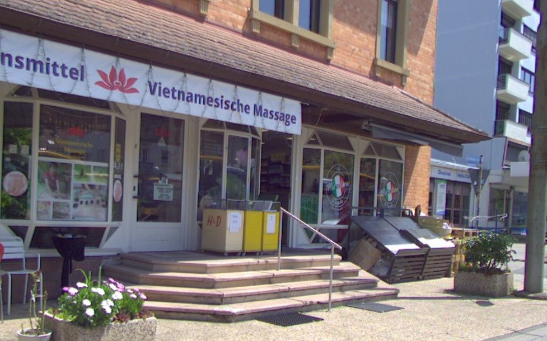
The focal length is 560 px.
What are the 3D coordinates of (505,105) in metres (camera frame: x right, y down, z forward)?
(14.79, -3.96, 38.90)

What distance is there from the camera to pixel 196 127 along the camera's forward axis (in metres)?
8.94

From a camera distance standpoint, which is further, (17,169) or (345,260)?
(345,260)

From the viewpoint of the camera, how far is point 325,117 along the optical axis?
1144cm

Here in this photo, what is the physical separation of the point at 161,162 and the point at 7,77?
4.57m

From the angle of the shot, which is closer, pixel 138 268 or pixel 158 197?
pixel 138 268

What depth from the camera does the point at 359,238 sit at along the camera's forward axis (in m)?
12.1

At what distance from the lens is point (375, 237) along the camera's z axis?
11.4m

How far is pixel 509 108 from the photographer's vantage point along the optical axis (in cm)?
3840

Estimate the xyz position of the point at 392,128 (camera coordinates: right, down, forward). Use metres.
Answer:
(2.20, -0.74, 11.05)

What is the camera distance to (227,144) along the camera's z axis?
9.14 metres

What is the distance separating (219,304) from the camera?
21.6 feet

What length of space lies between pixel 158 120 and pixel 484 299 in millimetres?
6188

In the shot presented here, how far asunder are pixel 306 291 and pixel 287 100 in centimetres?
271

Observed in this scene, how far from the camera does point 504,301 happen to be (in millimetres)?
9475

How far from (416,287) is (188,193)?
15.2 feet

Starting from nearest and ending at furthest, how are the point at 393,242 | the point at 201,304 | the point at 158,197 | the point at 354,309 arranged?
the point at 201,304 < the point at 354,309 < the point at 158,197 < the point at 393,242

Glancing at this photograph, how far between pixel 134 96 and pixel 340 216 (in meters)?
7.38

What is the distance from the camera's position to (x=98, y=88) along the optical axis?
237 inches

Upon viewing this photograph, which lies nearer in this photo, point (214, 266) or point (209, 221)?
point (214, 266)

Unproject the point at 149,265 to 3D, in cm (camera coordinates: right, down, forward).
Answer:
(-168, 124, 736)

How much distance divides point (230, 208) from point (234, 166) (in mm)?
1280

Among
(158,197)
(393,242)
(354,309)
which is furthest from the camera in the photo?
(393,242)
